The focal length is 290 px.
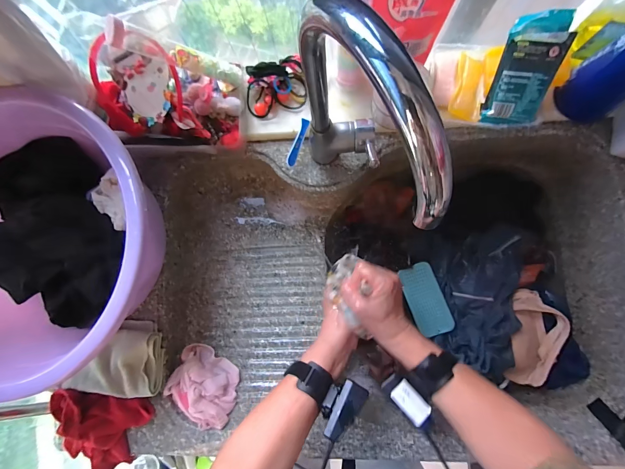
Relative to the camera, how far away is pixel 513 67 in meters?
0.421

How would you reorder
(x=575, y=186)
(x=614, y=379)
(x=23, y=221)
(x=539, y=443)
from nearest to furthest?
(x=539, y=443), (x=23, y=221), (x=614, y=379), (x=575, y=186)

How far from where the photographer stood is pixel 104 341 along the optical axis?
345 millimetres

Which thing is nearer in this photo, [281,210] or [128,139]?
[128,139]

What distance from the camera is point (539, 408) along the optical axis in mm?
511

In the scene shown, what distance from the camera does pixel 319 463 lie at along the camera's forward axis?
2.143 feet

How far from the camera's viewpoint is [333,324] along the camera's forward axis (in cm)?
40.7

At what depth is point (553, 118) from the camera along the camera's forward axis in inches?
18.21

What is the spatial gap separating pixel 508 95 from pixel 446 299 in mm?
368

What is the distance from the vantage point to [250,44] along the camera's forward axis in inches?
21.18

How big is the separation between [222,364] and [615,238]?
0.695 m

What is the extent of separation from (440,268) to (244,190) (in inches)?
17.17

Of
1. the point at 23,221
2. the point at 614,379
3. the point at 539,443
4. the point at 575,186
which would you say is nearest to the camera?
the point at 539,443

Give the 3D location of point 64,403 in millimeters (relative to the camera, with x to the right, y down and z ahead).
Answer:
(-403, 274, 474)

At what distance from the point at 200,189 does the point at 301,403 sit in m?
0.455

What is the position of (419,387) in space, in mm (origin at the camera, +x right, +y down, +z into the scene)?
(137, 195, 372)

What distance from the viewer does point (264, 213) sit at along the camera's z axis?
23.65 inches

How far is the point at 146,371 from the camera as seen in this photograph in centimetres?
47.9

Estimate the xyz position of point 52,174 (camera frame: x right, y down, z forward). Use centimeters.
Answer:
(-38.9, -9.0, 43.7)

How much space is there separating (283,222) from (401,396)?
1.202 feet

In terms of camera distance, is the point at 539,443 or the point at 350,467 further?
the point at 350,467

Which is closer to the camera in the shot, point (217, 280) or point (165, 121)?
point (165, 121)

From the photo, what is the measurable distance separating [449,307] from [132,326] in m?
0.585
